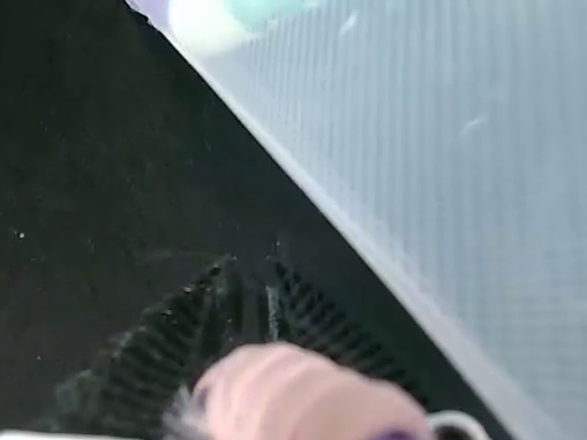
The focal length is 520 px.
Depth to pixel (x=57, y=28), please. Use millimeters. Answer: 177 mm
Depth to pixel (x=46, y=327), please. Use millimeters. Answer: 196 mm
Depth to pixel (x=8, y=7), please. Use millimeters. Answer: 174 mm
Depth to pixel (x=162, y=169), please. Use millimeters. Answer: 190 mm
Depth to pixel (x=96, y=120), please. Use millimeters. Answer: 184 mm
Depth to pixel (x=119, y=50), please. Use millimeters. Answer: 181 mm
